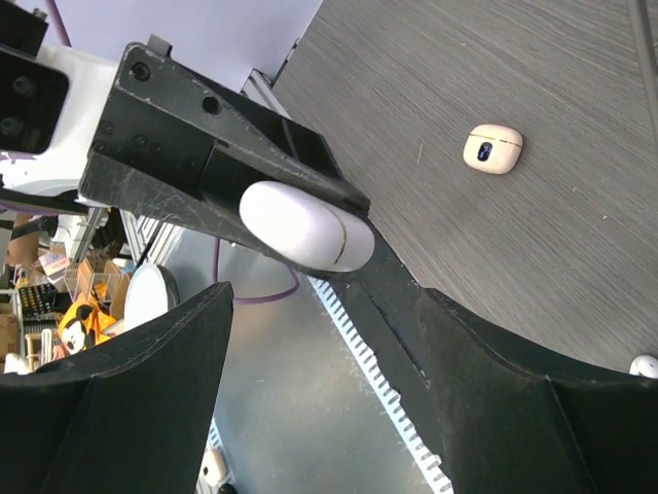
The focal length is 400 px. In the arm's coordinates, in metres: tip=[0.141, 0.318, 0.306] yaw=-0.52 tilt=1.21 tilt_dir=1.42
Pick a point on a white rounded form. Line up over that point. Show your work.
White rounded form: at (314, 234)
Spot straight below the gripper: (550, 311)
Offset right in the image: about 0.004 m
Offset up in the image: about 0.021 m
Image right, in the arm's axes = (cos(yaw), sin(yaw)) = (cos(-0.52), sin(-0.52)) = (0.868, -0.497)
Image up, in the arm's axes = (-sin(yaw), cos(yaw)) = (0.497, 0.868)
Move = offset right * image right + offset up * image up = 0.004 * (0.868, -0.497) + 0.021 * (0.497, 0.868) = (0.014, 0.016) m
New position = tip + move = (0.141, 0.318) + (0.014, 0.016) = (0.155, 0.334) m
Distance to move = sqrt(0.014^2 + 0.016^2) = 0.021 m
Lined up to begin with (within 0.02 m)? 0.021 >= 0.02, so no
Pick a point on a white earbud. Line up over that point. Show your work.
White earbud: at (641, 367)
Spot straight below the gripper: (550, 311)
Offset right in the image: about 0.061 m
Offset up in the image: about -0.044 m
Image right, in the arm's axes = (cos(yaw), sin(yaw)) = (cos(-0.52), sin(-0.52)) = (0.868, -0.497)
Image up, in the arm's axes = (-sin(yaw), cos(yaw)) = (0.497, 0.868)
Move = offset right * image right + offset up * image up = 0.061 * (0.868, -0.497) + (-0.044) * (0.497, 0.868) = (0.031, -0.069) m
New position = tip + move = (0.141, 0.318) + (0.031, -0.069) = (0.172, 0.249) m
Distance to move = sqrt(0.031^2 + (-0.069)^2) = 0.076 m
Lined up to begin with (within 0.02 m)? 0.076 >= 0.02, so no
